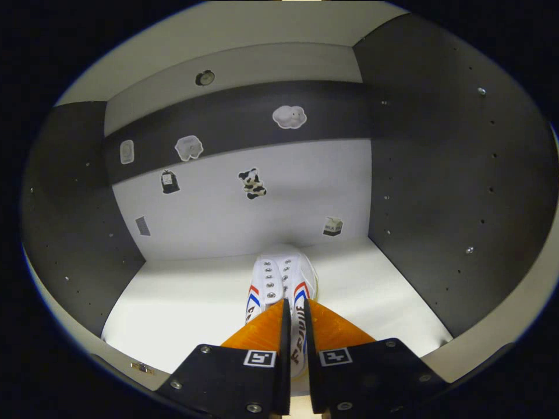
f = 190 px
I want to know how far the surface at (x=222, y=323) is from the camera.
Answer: about 197 mm
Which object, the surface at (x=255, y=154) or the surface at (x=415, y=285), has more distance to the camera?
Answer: the surface at (x=255, y=154)
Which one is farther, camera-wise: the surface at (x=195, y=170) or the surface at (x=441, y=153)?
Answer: the surface at (x=195, y=170)
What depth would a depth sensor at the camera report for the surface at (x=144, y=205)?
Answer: about 291 mm
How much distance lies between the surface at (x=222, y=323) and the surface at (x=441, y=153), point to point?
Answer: about 342 mm
